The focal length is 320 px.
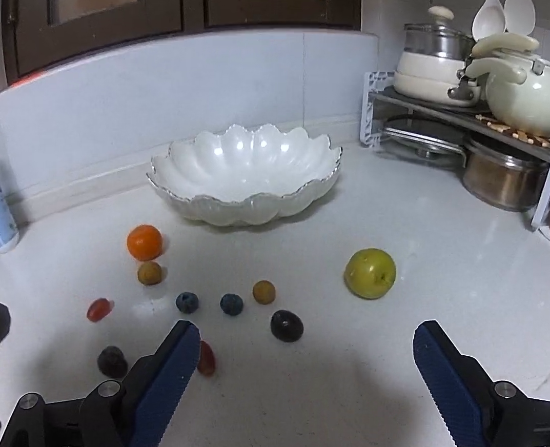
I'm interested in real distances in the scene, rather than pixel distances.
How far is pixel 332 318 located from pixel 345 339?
0.03m

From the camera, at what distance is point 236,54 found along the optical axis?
0.51 meters

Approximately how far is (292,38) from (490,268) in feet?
1.68

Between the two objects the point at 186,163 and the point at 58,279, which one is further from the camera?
the point at 186,163

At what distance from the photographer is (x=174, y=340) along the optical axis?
3.64 inches

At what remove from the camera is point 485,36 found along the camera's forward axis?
1.263ft

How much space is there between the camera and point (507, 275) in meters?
0.30

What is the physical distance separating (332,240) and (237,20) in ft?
1.54

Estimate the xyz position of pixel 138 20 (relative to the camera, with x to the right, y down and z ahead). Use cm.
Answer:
(-26.0, -37.2, 45.6)

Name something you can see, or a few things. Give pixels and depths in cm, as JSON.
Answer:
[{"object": "white scalloped bowl", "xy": [246, 205], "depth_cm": 34.6}, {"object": "plum", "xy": [287, 325], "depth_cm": 25.4}, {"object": "green apple", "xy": [370, 272], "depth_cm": 27.3}]

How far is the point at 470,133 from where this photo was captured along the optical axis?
0.44m

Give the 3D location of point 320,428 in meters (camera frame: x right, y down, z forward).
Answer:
(0.029, 0.147, 0.191)

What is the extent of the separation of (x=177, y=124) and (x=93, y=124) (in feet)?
0.51

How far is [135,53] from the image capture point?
436mm

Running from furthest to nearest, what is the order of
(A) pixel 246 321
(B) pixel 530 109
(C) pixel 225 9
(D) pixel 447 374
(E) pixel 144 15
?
(C) pixel 225 9 > (E) pixel 144 15 > (B) pixel 530 109 > (A) pixel 246 321 > (D) pixel 447 374

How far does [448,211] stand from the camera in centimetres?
42.3

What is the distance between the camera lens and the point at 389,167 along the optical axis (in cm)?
56.2

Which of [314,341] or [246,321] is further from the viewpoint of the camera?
[246,321]
